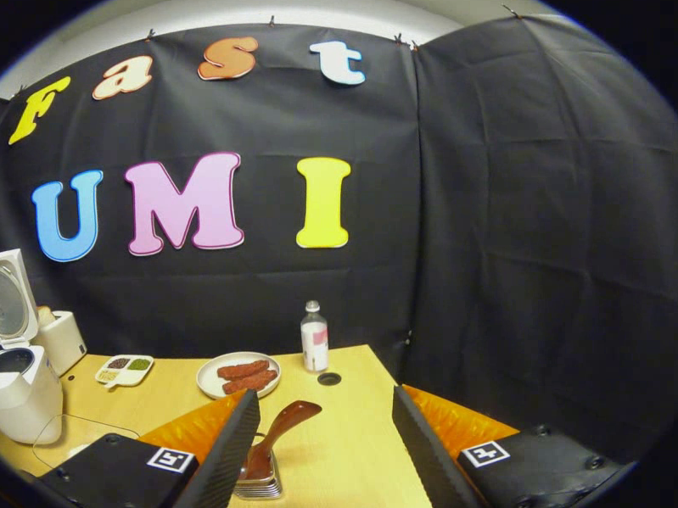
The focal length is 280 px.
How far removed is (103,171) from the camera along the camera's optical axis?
54.0 centimetres

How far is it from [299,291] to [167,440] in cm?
73.2

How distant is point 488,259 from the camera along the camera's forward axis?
70.0 centimetres

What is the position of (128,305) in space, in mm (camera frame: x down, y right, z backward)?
(165, -630, -619)

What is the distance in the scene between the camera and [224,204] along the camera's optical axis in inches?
27.32

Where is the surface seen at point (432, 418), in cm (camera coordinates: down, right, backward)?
(8.1, 4.3, -9.3)

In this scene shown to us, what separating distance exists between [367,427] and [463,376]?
50.4 cm

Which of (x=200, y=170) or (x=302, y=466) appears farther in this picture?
(x=200, y=170)

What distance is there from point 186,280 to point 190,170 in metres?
0.35

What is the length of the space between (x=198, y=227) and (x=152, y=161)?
27.7 centimetres

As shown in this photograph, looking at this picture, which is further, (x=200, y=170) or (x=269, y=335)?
(x=269, y=335)

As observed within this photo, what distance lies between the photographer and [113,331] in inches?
23.69

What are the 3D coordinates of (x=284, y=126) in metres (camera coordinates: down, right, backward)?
(-0.443, -0.158, -0.731)

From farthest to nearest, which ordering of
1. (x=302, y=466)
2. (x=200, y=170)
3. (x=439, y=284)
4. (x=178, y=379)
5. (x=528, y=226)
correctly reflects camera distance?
(x=439, y=284), (x=200, y=170), (x=528, y=226), (x=178, y=379), (x=302, y=466)

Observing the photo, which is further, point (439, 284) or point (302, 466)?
point (439, 284)

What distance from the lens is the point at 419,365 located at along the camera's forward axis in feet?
2.91

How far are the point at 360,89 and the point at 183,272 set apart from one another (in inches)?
35.67

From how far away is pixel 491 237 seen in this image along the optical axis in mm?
691

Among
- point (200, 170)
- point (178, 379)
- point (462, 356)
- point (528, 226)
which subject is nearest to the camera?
point (178, 379)

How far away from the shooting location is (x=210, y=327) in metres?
0.71

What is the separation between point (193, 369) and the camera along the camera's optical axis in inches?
21.84

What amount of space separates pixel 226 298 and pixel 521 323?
832mm

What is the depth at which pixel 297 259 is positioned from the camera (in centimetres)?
78.2
